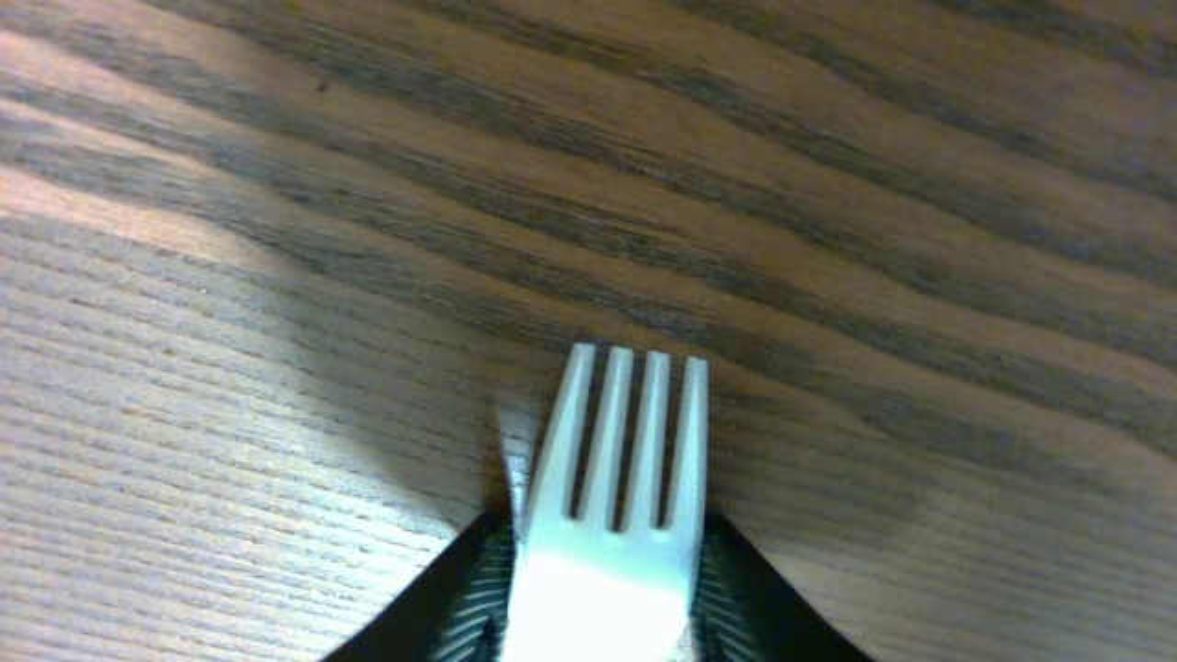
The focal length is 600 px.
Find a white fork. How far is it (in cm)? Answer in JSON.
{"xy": [602, 585], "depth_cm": 8.7}
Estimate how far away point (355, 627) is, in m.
0.106
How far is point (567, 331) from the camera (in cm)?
8.3
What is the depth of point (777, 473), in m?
0.093
